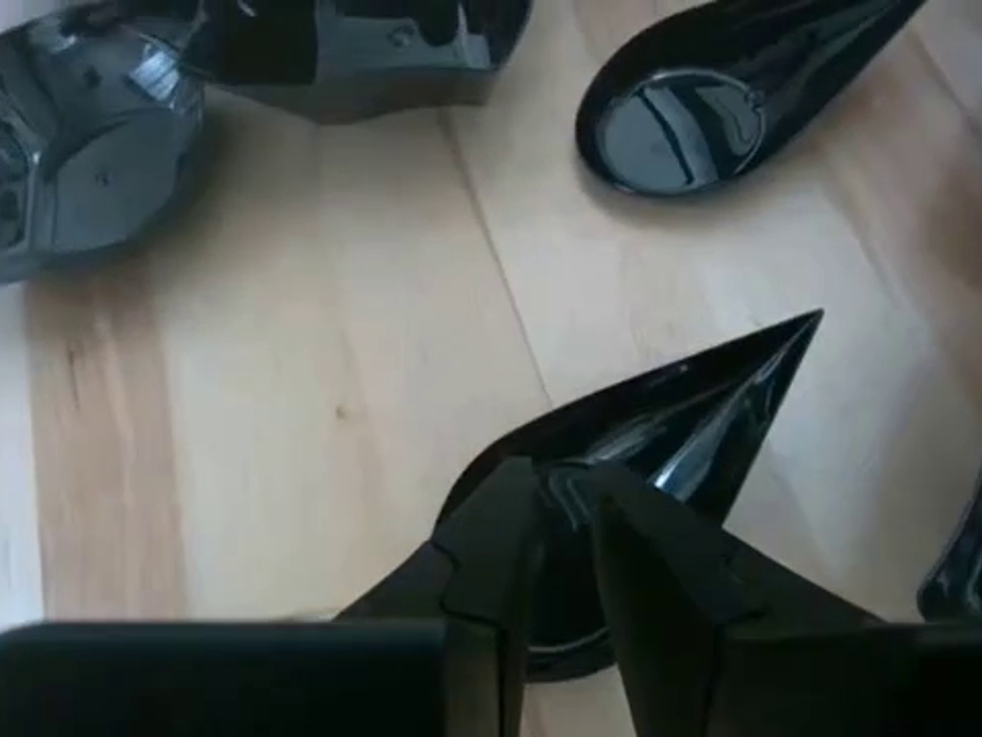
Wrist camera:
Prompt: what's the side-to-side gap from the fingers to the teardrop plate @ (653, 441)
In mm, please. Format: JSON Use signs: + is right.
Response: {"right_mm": 20}

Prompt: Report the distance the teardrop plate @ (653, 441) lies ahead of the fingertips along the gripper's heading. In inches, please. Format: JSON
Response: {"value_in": 0.9}

